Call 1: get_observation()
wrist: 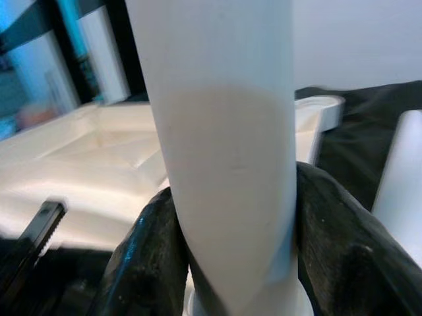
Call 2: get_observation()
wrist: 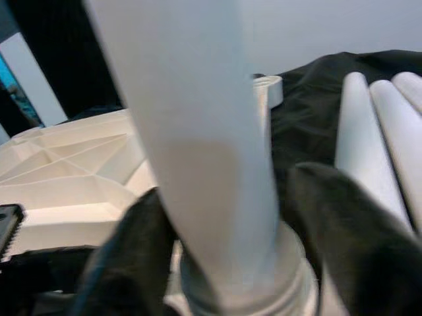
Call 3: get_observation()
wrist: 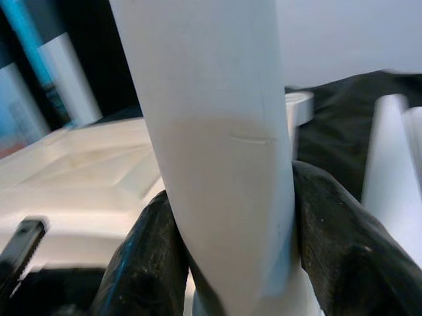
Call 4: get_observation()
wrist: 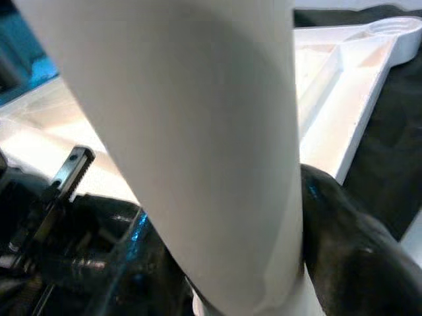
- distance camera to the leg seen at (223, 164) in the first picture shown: 6.0 cm
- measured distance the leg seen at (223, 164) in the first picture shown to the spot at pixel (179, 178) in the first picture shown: 1.3 cm
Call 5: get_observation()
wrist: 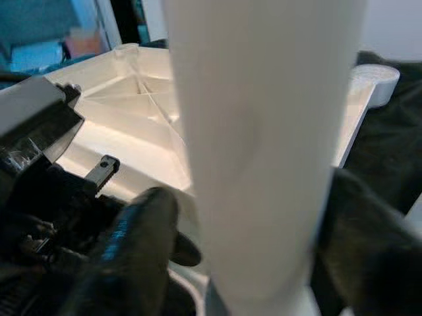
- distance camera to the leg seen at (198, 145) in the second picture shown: 6.0 cm
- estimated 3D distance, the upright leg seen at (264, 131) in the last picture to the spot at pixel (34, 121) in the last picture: 9.1 cm
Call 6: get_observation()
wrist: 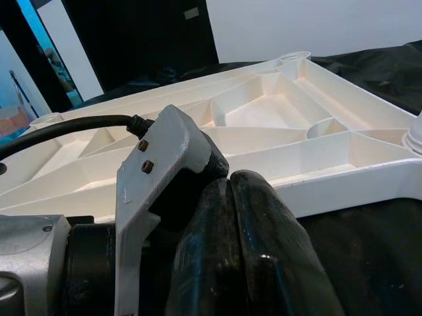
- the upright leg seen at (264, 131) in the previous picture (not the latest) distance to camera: 5.7 cm
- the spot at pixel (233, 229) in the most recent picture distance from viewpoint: 6.5 cm
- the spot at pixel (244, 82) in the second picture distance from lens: 6.1 cm
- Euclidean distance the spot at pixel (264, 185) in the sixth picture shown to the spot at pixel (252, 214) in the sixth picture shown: 1.7 cm
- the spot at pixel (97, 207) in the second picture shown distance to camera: 28.2 cm
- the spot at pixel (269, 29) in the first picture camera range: 5.6 cm
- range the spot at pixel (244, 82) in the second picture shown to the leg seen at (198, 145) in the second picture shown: 1.8 cm
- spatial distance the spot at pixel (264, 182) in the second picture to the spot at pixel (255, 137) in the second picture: 1.3 cm
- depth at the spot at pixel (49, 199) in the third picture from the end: 12.8 cm
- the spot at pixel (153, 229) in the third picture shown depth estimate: 6.5 cm
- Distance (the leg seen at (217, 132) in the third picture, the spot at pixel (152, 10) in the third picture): 2.8 cm
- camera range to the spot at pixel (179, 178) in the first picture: 6.5 cm
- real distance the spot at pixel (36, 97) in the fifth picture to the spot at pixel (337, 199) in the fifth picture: 11.4 cm
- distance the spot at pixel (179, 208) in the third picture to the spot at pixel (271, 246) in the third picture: 2.5 cm
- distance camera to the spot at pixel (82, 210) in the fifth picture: 13.9 cm
